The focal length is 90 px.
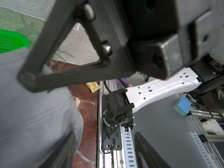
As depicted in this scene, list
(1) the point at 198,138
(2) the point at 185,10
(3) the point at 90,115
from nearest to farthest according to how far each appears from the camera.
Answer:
1. (2) the point at 185,10
2. (3) the point at 90,115
3. (1) the point at 198,138

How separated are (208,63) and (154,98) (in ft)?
0.560

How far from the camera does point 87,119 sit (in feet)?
1.140

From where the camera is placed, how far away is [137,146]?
86 millimetres

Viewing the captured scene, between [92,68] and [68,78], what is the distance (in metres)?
0.018

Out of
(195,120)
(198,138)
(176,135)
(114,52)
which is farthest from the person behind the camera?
(195,120)

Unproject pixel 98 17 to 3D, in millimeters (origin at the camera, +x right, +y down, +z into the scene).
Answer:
(-8, -35, 53)

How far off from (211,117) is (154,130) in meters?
0.449

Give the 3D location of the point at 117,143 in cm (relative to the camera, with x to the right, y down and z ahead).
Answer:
(1.6, 19.4, 33.2)

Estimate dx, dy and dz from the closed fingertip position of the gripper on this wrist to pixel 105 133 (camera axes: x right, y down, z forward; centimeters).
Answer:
(-1.6, 11.5, 24.5)

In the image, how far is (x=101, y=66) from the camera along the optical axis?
6.7cm

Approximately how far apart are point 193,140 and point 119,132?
0.385 meters

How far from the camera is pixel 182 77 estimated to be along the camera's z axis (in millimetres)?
276

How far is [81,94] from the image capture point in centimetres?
40.0

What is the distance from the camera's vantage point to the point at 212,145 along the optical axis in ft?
1.639

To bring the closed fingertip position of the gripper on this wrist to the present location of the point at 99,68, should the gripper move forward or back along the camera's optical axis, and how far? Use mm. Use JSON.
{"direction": "back", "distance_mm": 28}

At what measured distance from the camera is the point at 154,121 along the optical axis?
454 millimetres

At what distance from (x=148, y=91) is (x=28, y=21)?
1.777ft

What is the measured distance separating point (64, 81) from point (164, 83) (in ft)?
0.909

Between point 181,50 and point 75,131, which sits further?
point 75,131

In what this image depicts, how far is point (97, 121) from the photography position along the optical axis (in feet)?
1.181

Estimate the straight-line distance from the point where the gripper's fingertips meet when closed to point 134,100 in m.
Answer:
0.185

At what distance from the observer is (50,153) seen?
0.079m

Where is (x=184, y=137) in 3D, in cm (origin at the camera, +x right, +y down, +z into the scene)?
(33.6, 23.3, 46.5)

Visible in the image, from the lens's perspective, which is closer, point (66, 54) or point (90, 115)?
point (90, 115)

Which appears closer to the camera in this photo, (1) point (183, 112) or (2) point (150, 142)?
(2) point (150, 142)

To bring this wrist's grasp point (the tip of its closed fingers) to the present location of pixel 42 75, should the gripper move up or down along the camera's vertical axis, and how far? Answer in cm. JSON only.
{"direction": "up", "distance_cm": 5.6}
